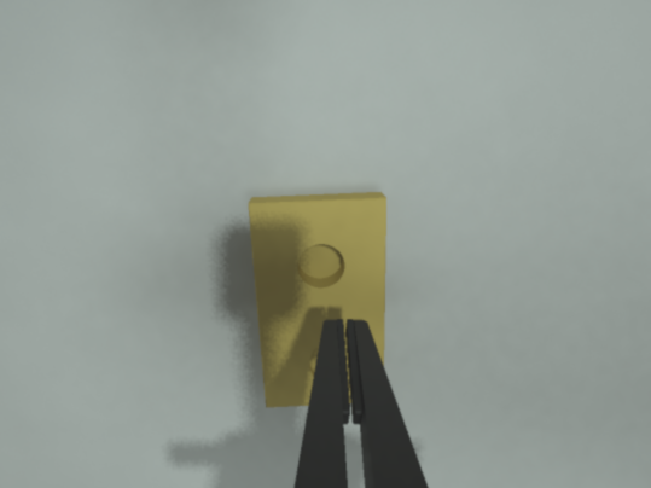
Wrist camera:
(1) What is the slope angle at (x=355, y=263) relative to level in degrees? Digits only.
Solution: 0
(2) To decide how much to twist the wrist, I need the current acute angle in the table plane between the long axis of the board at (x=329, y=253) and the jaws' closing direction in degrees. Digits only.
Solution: 87
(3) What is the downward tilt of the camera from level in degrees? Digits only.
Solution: 69
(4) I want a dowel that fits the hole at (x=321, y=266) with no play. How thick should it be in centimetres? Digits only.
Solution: 2
